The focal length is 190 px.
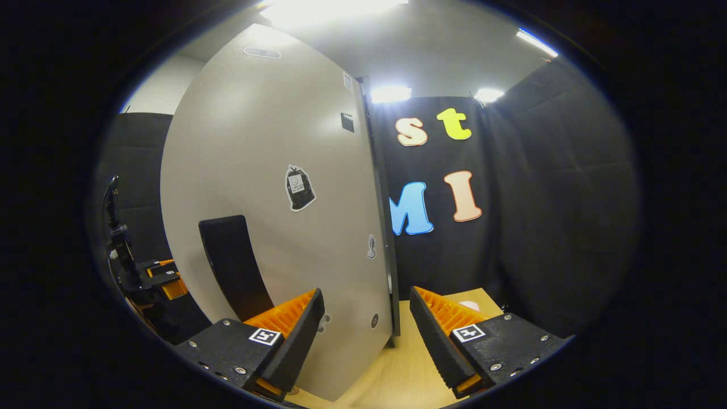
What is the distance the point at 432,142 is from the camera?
0.936 meters

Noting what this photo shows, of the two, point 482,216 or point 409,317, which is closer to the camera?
point 409,317

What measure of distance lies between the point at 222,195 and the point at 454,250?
96.4 centimetres

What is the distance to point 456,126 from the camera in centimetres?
91.6

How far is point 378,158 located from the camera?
0.367 meters

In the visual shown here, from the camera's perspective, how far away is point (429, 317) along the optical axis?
93mm

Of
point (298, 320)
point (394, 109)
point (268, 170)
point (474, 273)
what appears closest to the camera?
point (298, 320)

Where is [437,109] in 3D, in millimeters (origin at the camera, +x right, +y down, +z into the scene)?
(472, -736, 956)

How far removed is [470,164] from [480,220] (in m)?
0.353

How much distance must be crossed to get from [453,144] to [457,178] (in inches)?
9.53

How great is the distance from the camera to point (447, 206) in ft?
2.866

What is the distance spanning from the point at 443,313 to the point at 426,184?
887 mm

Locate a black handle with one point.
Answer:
[233,267]

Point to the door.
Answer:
(267, 171)

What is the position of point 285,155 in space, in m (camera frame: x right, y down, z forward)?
(-0.087, -0.066, 0.180)

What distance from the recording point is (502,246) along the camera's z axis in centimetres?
74.7

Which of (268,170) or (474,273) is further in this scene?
(474,273)

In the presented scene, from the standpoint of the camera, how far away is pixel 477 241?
32.10 inches

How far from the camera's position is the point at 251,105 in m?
0.132
